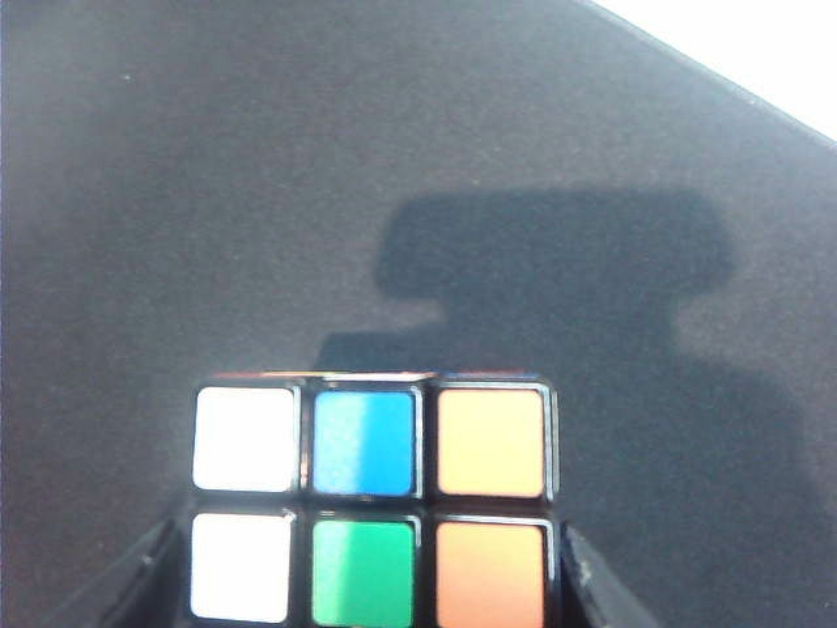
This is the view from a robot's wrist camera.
Before approaching the cube located at column 373, row 504, the arm must first move 0.1 centimeters right and 1.1 centimeters up.
